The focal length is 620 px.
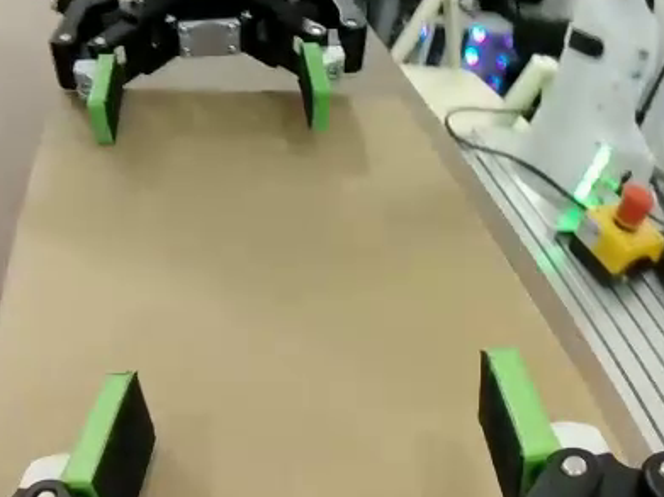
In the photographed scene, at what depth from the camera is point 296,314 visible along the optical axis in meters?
0.196

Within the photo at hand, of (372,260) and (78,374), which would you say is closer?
(78,374)

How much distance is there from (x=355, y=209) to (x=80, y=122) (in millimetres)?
131

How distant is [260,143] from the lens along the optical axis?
27.1 cm

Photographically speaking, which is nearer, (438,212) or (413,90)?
(438,212)

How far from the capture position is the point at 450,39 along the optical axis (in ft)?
4.066

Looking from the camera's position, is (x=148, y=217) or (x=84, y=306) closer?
(x=84, y=306)

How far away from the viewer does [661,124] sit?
7.972 ft

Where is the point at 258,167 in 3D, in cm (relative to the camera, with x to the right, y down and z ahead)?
(-3.1, -3.4, 25.6)

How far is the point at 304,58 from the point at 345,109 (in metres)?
0.049

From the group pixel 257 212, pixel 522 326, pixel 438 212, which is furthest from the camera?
pixel 438 212

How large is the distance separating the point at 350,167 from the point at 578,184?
0.536 meters

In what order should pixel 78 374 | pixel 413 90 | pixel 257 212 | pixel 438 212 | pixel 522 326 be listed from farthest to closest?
pixel 413 90 → pixel 438 212 → pixel 257 212 → pixel 522 326 → pixel 78 374

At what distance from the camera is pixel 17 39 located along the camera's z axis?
0.500 metres

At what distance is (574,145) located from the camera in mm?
703

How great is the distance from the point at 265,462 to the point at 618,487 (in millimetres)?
87

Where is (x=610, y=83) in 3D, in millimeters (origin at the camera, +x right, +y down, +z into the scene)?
(324, -185, 643)

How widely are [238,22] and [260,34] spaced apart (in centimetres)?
1.5

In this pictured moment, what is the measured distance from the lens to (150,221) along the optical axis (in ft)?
0.714

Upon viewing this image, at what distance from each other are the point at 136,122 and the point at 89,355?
0.444 feet

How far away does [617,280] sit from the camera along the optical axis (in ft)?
2.110

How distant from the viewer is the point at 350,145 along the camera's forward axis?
28.4 cm

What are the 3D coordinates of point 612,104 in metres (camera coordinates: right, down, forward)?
(0.332, -0.164, 0.658)
